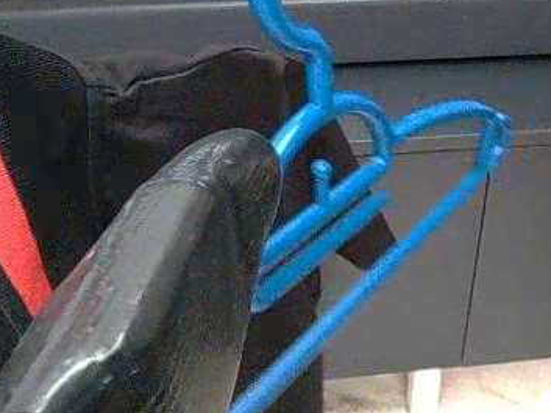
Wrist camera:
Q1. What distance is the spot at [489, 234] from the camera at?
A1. about 64.4cm

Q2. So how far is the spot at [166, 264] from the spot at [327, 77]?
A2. about 11.1cm

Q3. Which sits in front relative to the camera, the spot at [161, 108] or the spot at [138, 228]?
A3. the spot at [138, 228]

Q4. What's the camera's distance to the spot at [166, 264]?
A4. about 6.5cm

